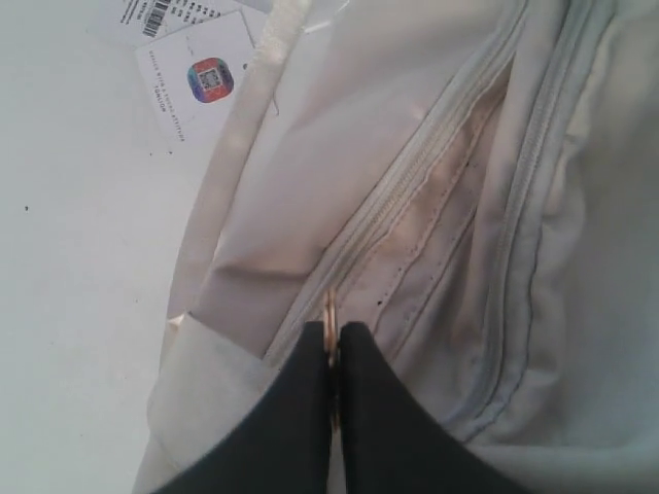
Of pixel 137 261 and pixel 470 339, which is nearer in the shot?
pixel 470 339

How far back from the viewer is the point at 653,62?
17.1 cm

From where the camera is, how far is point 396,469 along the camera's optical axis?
6.4cm

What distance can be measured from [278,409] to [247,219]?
124mm

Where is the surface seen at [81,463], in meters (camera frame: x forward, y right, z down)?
(0.279, -0.134, 0.130)

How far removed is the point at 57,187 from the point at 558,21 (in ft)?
0.90

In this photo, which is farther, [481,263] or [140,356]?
[140,356]

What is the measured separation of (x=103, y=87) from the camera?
0.31 meters

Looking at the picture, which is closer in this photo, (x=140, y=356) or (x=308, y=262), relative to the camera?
(x=308, y=262)

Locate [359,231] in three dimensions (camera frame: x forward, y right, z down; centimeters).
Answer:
(19.4, 1.2, 0.3)

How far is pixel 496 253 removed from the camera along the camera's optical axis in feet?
0.58

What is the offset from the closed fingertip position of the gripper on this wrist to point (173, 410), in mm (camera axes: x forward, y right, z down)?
(42, -50, 27)

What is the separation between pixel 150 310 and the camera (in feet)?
0.94

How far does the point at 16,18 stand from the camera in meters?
0.32

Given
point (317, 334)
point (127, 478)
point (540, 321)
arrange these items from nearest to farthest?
point (317, 334)
point (540, 321)
point (127, 478)

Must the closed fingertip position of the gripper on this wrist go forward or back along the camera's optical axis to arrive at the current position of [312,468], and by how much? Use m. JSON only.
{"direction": "back", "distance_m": 0.055}

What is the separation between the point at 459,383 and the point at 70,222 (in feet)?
0.77

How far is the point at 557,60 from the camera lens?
6.46 inches

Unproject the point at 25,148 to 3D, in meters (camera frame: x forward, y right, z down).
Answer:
(0.306, -0.181, -0.045)

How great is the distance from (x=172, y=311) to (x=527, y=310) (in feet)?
0.63

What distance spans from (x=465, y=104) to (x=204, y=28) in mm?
187

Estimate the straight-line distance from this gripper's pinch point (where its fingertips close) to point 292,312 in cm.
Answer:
6.9

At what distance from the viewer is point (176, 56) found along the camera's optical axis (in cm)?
30.7

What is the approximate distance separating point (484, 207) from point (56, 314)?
24.3cm

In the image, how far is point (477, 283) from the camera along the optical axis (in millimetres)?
183

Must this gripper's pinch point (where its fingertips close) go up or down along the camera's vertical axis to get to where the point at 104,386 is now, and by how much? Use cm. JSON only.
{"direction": "down", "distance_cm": 5.8}

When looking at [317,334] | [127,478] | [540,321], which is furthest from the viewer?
[127,478]
